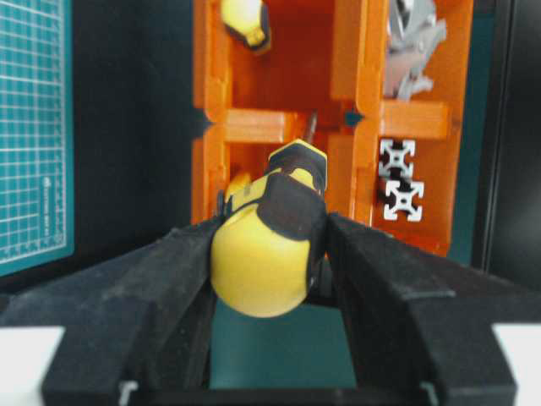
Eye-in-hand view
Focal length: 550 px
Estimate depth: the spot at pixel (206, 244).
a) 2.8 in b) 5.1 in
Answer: b
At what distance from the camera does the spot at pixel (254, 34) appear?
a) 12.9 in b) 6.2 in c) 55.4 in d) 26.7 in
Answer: a
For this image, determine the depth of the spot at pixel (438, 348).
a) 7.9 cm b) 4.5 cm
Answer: a
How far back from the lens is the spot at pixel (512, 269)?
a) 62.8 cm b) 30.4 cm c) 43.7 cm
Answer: c
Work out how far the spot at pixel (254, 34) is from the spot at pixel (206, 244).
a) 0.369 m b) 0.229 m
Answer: b
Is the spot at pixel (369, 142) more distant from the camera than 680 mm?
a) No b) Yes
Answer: a
